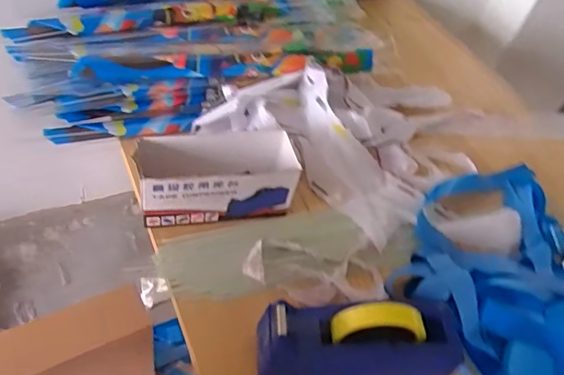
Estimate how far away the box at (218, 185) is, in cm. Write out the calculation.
Edges: (139, 182), (302, 168)
Real span ≈ 22.9 cm
Span in the image = √((302 − 139)² + (182 − 168)²) = 164 px
Focal length ≈ 500 px
Distance = focal length × real span / span in the image = 500 × 22.9 / 164 = 69.8 cm
